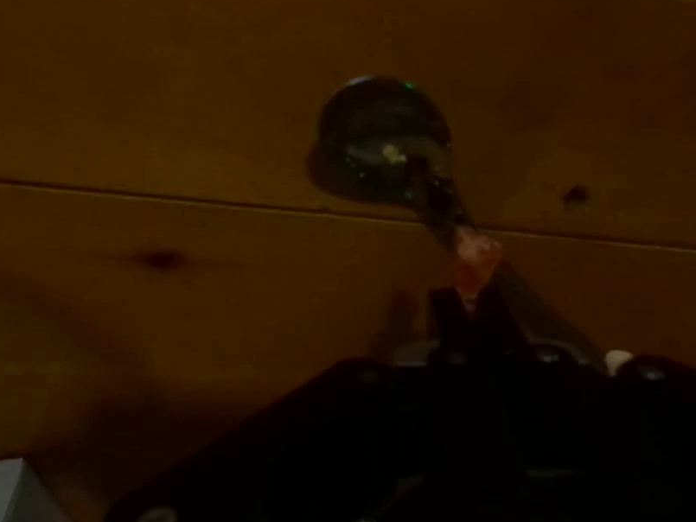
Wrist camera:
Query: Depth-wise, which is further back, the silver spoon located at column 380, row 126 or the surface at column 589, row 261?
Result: the surface at column 589, row 261
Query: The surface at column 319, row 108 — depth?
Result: 19 cm
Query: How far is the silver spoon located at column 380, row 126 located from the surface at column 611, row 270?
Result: 11 cm
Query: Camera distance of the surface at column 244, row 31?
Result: 17 cm
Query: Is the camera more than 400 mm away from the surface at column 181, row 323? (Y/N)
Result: N
